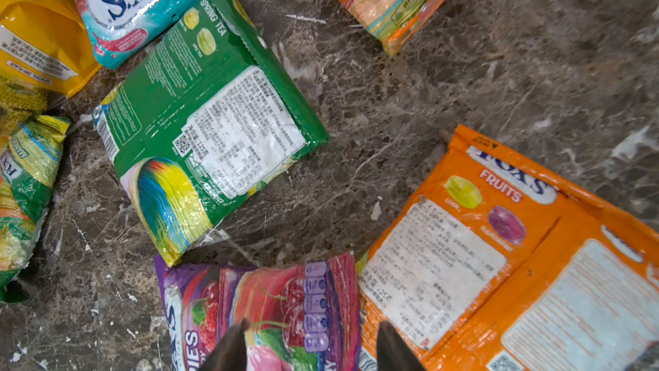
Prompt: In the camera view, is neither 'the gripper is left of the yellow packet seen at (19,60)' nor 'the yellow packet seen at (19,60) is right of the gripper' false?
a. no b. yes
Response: a.

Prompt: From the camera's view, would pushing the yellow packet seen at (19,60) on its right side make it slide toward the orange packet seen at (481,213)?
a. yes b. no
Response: b.

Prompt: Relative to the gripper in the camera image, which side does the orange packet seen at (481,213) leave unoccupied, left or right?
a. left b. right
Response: a.

